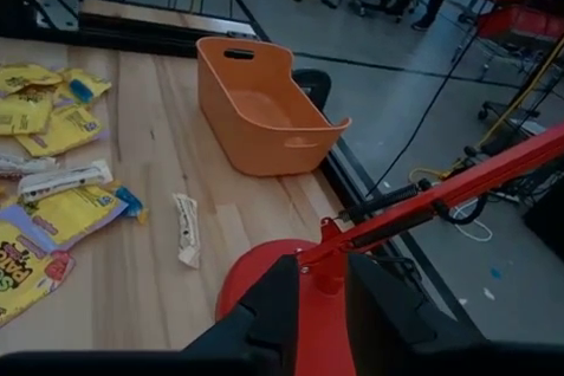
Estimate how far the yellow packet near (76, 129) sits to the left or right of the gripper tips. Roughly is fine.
22 cm to the left
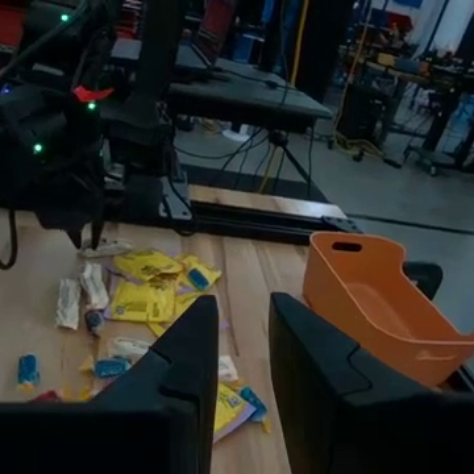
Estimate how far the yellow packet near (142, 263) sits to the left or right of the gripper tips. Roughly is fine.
7 cm to the left
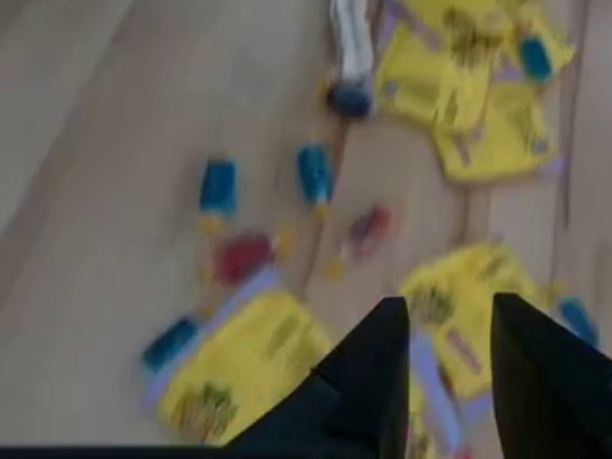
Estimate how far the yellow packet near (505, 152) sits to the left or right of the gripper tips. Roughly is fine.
7 cm to the right
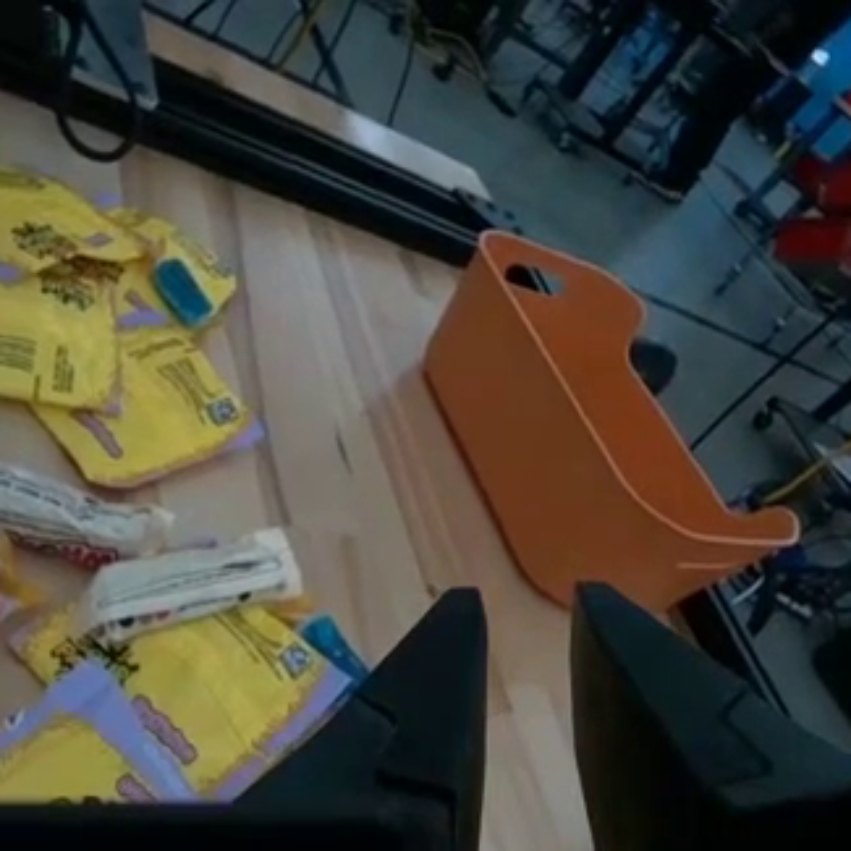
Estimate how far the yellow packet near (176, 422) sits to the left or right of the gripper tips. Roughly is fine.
11 cm to the left
